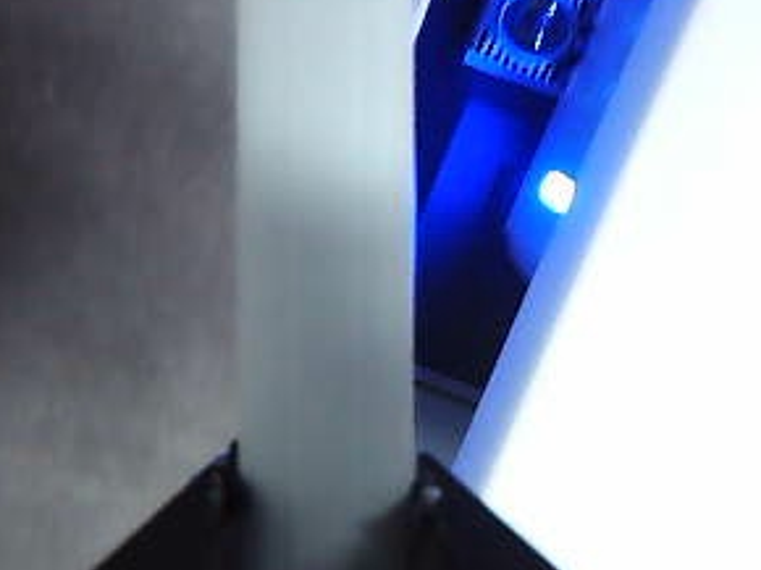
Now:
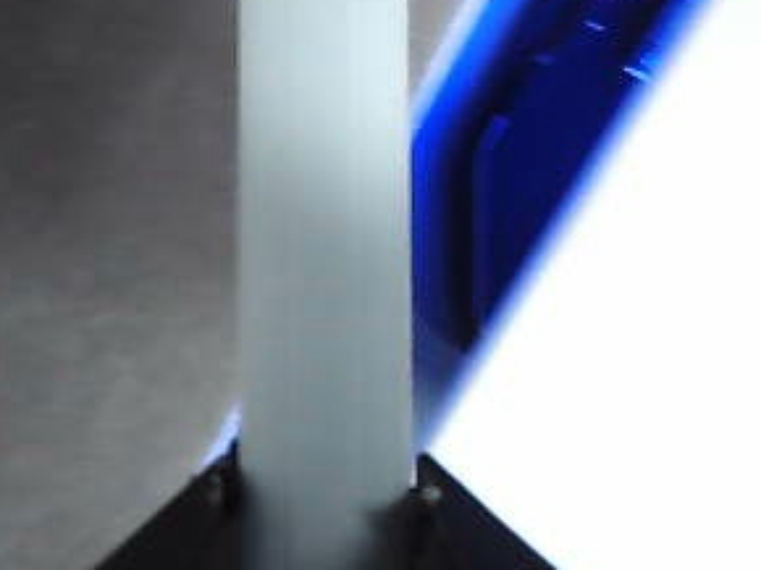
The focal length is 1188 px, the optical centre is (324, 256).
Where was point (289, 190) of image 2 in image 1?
moved
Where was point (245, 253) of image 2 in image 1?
moved
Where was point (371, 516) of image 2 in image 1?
moved
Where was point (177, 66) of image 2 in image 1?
out of view
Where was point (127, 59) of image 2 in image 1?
out of view
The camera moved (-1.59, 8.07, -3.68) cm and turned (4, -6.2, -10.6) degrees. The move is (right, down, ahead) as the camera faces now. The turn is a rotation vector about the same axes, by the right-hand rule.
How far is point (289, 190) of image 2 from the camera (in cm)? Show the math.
In image 1: it moved, so can't triangulate
Estimated depth: about 11.3 cm
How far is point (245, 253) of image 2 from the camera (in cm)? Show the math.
In image 1: it moved, so can't triangulate
Estimated depth: about 11.4 cm
